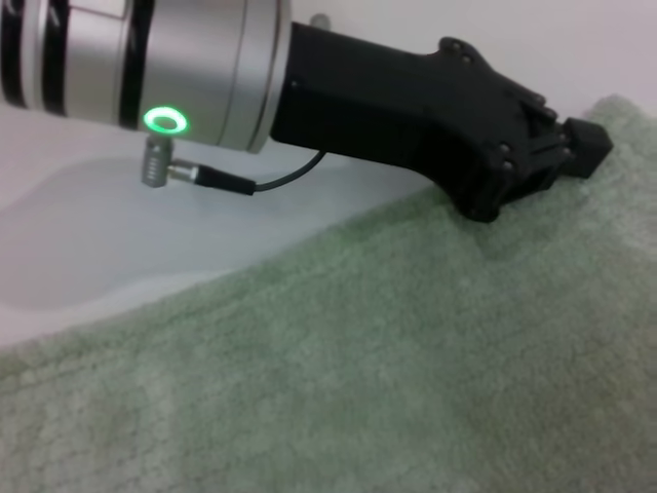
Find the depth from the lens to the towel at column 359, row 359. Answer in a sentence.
The camera sees the towel at column 359, row 359 at a depth of 230 millimetres.
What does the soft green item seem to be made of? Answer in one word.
Fabric
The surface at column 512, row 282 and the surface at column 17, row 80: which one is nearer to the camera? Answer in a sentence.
When the surface at column 512, row 282 and the surface at column 17, row 80 are compared by distance to the camera, the closer is the surface at column 17, row 80.
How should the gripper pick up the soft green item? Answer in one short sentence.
Pinch a fold or an edge of it firmly and lift slowly, since it is soft and will droop.
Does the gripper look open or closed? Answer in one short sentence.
The gripper looks closed, with its fingertips together.
